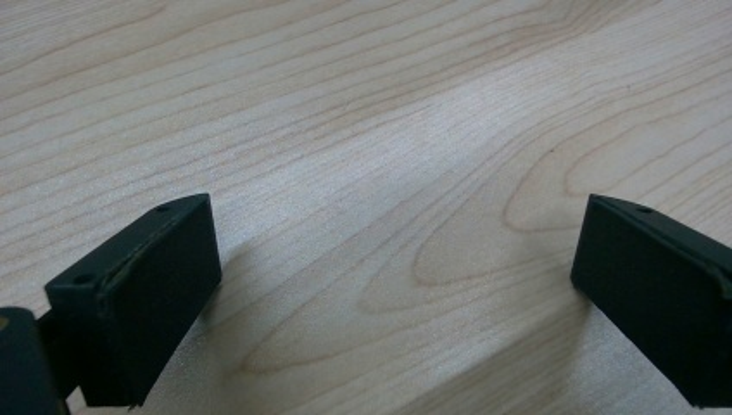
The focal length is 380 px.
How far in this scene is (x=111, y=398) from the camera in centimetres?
6.3

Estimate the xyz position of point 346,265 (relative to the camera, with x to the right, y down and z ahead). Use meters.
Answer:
(-0.006, 0.018, 0.115)

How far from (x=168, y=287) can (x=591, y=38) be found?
0.18 metres

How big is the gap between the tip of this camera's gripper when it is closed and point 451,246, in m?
0.02

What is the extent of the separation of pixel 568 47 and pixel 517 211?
83 millimetres

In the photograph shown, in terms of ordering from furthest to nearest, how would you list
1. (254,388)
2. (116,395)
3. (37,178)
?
(37,178)
(254,388)
(116,395)

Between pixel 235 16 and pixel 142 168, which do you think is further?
pixel 235 16

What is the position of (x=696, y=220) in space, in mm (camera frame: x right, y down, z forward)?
(110, 4, 124)

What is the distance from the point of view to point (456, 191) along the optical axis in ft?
0.41

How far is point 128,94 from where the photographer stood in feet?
0.46

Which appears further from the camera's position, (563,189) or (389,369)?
(563,189)

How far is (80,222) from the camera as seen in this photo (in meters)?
0.12

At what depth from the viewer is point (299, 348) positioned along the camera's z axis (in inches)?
4.13

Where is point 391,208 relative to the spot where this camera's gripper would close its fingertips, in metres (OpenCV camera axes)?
(-0.001, -0.007, 0.010)

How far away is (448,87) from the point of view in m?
0.14

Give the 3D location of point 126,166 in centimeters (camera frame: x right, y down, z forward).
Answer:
(-8.2, -1.4, 12.8)

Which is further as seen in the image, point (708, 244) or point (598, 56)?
point (598, 56)

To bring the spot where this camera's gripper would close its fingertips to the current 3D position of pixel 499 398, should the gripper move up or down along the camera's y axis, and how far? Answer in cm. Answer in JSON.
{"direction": "down", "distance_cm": 4.4}

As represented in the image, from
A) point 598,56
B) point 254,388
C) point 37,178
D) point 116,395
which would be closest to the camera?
point 116,395

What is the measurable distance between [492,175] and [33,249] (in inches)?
5.87

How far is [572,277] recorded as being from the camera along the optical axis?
113mm

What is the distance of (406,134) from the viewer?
0.14 metres

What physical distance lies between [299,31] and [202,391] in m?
0.14

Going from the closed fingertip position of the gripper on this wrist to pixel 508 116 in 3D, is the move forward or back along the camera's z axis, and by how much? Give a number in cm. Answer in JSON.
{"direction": "forward", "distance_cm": 2.7}

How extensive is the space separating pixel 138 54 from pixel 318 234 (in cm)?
10.8

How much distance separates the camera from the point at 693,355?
2.54 inches

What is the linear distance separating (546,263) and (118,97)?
6.40 inches
